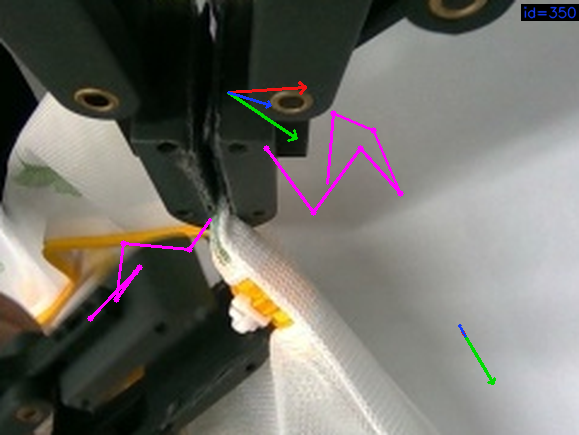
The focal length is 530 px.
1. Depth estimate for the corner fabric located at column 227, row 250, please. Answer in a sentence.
The camera sees the corner fabric located at column 227, row 250 at a depth of 4.4 inches.
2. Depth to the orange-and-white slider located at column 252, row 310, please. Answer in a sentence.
In camera coordinates, the orange-and-white slider located at column 252, row 310 has a depth of 4.6 inches.
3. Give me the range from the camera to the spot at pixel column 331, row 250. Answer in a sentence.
The camera sees the spot at pixel column 331, row 250 at a depth of 6.4 inches.
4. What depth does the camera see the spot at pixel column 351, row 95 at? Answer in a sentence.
Looking through the camera, the spot at pixel column 351, row 95 is about 5.3 inches away.
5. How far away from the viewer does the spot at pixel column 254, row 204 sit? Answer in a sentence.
The camera's distance to the spot at pixel column 254, row 204 comes out to 4.1 inches.
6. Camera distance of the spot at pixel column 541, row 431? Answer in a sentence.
The distance from the camera to the spot at pixel column 541, row 431 is 5.5 inches.
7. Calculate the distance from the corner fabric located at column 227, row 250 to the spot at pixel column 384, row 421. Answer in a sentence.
The corner fabric located at column 227, row 250 and the spot at pixel column 384, row 421 are 1.8 inches apart.
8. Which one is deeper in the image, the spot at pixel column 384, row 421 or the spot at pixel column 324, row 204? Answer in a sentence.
In this photo, of the spot at pixel column 324, row 204 and the spot at pixel column 384, row 421, the more distant one is the spot at pixel column 324, row 204.
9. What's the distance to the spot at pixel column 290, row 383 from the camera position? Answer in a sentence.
The distance between the lens and the spot at pixel column 290, row 383 is 4.8 inches.
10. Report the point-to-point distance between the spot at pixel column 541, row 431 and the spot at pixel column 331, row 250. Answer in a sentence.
The real-world distance between the spot at pixel column 541, row 431 and the spot at pixel column 331, row 250 is approximately 2.9 inches.
